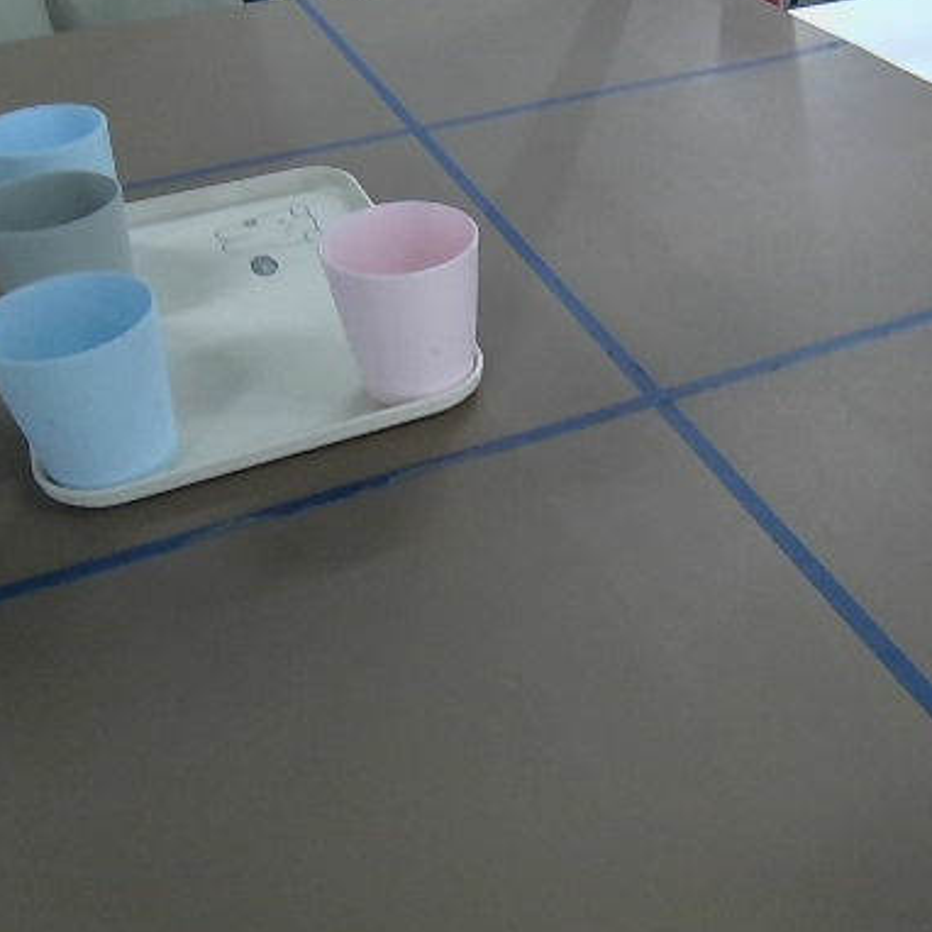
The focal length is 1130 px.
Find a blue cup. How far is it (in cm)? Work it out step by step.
Location: (71, 401)
Edge pixels: (53, 276), (95, 489)
Size in the image = √((95 - 53)² + (489 - 276)²) = 217 px
Real size ≈ 9.8 cm
Distance = focal length · real size / size in the image = 1130 · 9.8 / 217 = 51.0 cm
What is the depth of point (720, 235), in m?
0.715
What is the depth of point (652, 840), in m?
0.375
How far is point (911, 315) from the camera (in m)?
0.634
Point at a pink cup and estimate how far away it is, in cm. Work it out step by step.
Location: (401, 325)
Edge pixels: (386, 204), (444, 388)
Size in the image = √((444 - 386)² + (388 - 204)²) = 193 px
Real size ≈ 9.7 cm
Distance = focal length · real size / size in the image = 1130 · 9.7 / 193 = 56.8 cm
